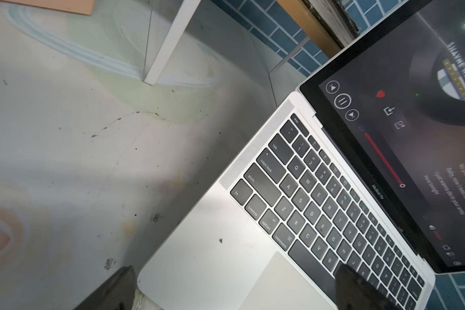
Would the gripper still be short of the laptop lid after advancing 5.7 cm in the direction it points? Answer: yes
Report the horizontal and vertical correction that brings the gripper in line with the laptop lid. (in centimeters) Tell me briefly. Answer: 17.2 cm right and 3.7 cm up should do it.
